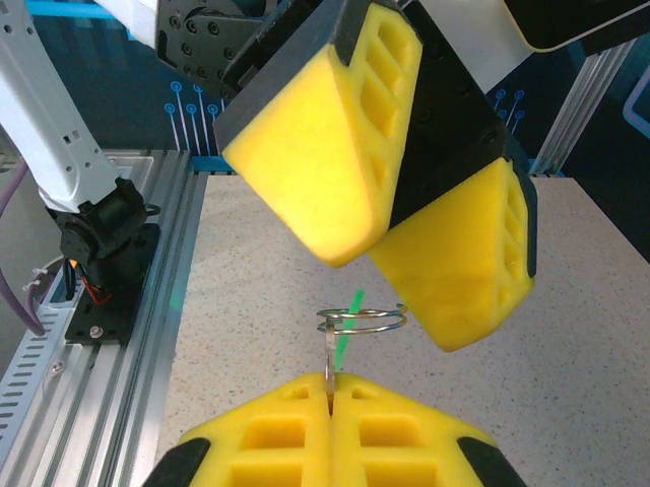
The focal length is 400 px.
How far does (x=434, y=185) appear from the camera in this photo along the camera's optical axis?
143 millimetres

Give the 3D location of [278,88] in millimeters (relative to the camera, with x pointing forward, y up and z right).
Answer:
(82, 33, -10)

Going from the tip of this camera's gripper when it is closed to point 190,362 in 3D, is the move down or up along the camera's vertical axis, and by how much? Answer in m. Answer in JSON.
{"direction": "down", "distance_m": 0.096}

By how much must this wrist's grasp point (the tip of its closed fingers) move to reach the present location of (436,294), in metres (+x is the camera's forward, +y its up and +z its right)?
(0.020, 0.021, 0.030)

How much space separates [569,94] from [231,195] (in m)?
0.649

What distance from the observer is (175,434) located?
393 mm

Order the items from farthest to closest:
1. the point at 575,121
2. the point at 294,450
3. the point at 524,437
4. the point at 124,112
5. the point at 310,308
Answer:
1. the point at 575,121
2. the point at 124,112
3. the point at 310,308
4. the point at 524,437
5. the point at 294,450

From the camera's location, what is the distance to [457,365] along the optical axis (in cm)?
47.2

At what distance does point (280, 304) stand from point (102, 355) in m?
0.213

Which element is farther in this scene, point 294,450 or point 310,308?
point 310,308

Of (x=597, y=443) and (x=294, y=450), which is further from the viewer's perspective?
(x=597, y=443)

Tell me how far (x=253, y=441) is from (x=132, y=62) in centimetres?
71.1

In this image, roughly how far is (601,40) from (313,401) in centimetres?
13.2

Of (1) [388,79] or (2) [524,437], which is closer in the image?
(1) [388,79]

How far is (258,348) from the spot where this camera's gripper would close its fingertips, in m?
0.394

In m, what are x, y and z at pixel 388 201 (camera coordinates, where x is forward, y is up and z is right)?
(0.076, 0.009, 0.012)

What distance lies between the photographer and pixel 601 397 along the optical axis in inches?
17.92

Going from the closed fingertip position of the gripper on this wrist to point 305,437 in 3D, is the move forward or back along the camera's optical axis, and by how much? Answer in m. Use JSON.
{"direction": "back", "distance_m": 0.025}

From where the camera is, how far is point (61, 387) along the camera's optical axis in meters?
0.418

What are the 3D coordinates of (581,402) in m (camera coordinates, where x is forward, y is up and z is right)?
(0.448, -0.177, 0.291)

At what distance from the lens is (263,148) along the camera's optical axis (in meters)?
0.082

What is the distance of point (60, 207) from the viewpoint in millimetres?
397

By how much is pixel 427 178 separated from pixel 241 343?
0.379 metres

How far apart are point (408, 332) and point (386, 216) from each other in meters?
0.449

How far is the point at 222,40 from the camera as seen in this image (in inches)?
7.98

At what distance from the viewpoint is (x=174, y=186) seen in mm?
672

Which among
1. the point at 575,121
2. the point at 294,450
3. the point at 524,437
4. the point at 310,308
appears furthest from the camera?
the point at 575,121
